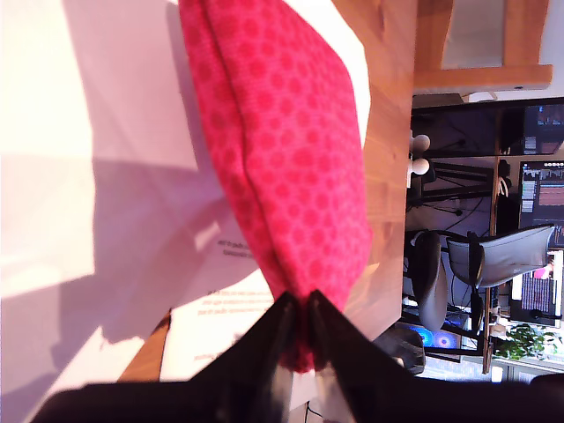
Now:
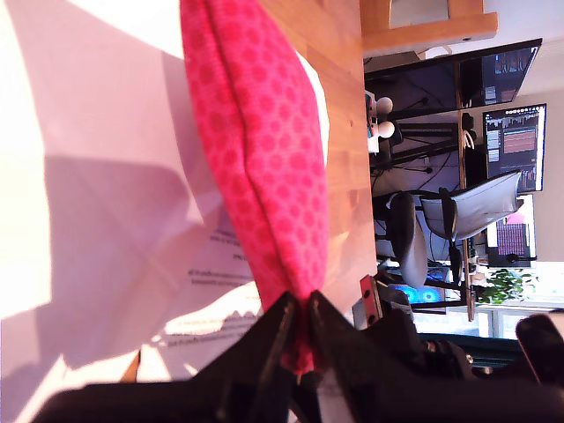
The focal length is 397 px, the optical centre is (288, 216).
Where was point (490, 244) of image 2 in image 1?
[514, 296]
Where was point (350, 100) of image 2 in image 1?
[395, 133]
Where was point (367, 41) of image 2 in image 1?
[418, 79]
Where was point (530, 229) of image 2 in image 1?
[558, 286]
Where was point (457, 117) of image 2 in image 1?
[494, 163]
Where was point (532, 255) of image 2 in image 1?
[557, 313]
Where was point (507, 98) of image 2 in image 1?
[547, 150]
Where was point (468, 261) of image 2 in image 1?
[489, 310]
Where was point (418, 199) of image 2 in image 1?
[444, 240]
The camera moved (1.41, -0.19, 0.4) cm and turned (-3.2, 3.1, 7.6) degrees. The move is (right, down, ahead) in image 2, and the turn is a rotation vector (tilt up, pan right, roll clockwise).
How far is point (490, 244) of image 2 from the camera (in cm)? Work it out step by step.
Same point in image 1: (514, 296)
Lens distortion: small
With the camera's turn undone = (514, 296) rotated by (3.2, -3.1, -7.6) degrees = (492, 243)
Parallax in x = 492 - 490 = 2 px, too small to triangulate
Depth by eye: about 325.4 cm
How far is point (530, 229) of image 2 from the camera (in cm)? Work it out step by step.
Same point in image 1: (558, 286)
Lens distortion: small
With the camera's turn undone = (558, 286) rotated by (3.2, -3.1, -7.6) degrees = (531, 228)
Parallax in x = 531 - 530 = 1 px, too small to triangulate
Depth by eye: about 309.2 cm
